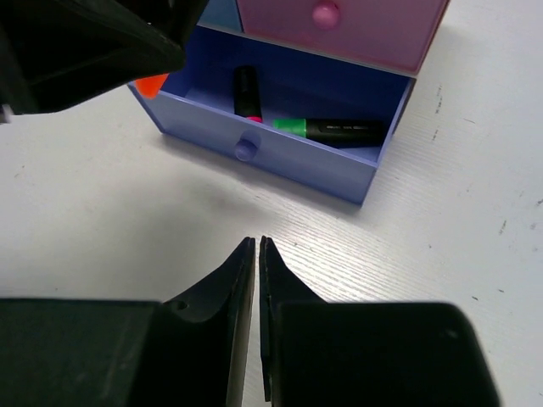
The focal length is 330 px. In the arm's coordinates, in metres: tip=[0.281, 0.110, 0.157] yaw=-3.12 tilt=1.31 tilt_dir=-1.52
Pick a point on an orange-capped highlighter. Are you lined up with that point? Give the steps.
Orange-capped highlighter: at (148, 86)
Where the gripper would land if lowered straight down: (282, 298)
Gap right in the image: about -0.073 m
Gap up in the image: about 0.106 m
Image right, in the arm's axes = (cos(yaw), sin(yaw)) = (cos(-3.12), sin(-3.12)) = (-1.000, -0.022)
Image up, in the arm's axes = (-sin(yaw), cos(yaw)) = (0.022, -1.000)
Move = gap right * image right + gap up * image up = -0.073 * (-1.000, -0.022) + 0.106 * (0.022, -1.000) = (0.075, -0.104) m
Goal = tip + move = (0.281, 0.110) + (0.075, -0.104) = (0.356, 0.006) m
Length of the move = sqrt(0.075^2 + (-0.104)^2) = 0.128 m
Lined up (within 0.02 m)? 0.128 >= 0.02, so no
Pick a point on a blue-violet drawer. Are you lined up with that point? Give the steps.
Blue-violet drawer: at (300, 84)
Where the gripper would land if lowered straight down: (282, 298)
Gap right in the image: about 0.021 m
Gap up in the image: about 0.225 m
Image right, in the arm's axes = (cos(yaw), sin(yaw)) = (cos(-3.12), sin(-3.12)) = (-1.000, -0.022)
Image up, in the arm's axes = (-sin(yaw), cos(yaw)) = (0.022, -1.000)
Move = gap right * image right + gap up * image up = 0.021 * (-1.000, -0.022) + 0.225 * (0.022, -1.000) = (-0.016, -0.225) m
Goal = tip + move = (0.281, 0.110) + (-0.016, -0.225) = (0.265, -0.115) m
Length of the move = sqrt((-0.016)^2 + (-0.225)^2) = 0.226 m
Lined up (within 0.02 m)? 0.226 >= 0.02, so no
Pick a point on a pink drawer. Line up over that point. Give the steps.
Pink drawer: at (387, 34)
Where the gripper would land if lowered straight down: (282, 298)
Gap right in the image: about 0.084 m
Gap up in the image: about 0.162 m
Image right, in the arm's axes = (cos(yaw), sin(yaw)) = (cos(-3.12), sin(-3.12)) = (-1.000, -0.022)
Image up, in the arm's axes = (-sin(yaw), cos(yaw)) = (0.022, -1.000)
Move = gap right * image right + gap up * image up = 0.084 * (-1.000, -0.022) + 0.162 * (0.022, -1.000) = (-0.080, -0.164) m
Goal = tip + move = (0.281, 0.110) + (-0.080, -0.164) = (0.201, -0.054) m
Length of the move = sqrt((-0.080)^2 + (-0.164)^2) = 0.182 m
Lined up to begin with (within 0.02 m)? 0.182 >= 0.02, so no
